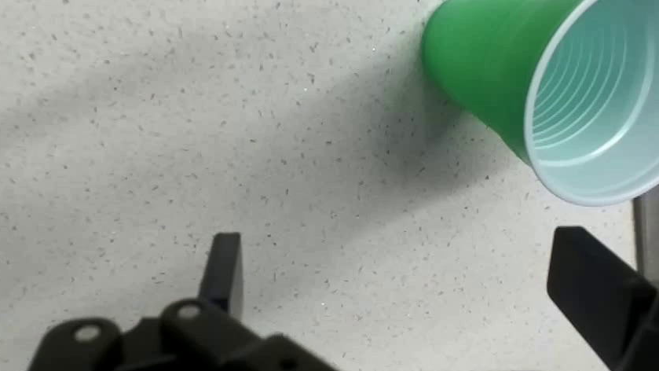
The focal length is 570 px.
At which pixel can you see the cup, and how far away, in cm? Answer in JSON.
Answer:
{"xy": [488, 45], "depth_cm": 24.9}

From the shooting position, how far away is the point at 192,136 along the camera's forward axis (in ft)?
0.976

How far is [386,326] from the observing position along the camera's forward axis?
15.45 inches

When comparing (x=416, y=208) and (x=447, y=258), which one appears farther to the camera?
(x=447, y=258)

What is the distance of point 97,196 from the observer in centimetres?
29.4

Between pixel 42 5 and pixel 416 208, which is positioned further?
pixel 416 208

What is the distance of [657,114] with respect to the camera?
0.262 meters

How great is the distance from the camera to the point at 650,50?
261 millimetres

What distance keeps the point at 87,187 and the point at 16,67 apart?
6.8cm

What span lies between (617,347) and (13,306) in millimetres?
293

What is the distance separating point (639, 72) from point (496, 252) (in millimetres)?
163

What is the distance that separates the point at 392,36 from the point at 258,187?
0.110m

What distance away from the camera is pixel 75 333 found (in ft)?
0.339

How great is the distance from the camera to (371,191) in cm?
34.6

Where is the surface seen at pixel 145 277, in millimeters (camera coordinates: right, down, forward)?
(-105, 52, 321)

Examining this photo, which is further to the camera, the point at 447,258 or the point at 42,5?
the point at 447,258

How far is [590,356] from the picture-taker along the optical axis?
47.2 centimetres

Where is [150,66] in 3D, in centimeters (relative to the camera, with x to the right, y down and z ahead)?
(-8.8, -5.9, 27.7)
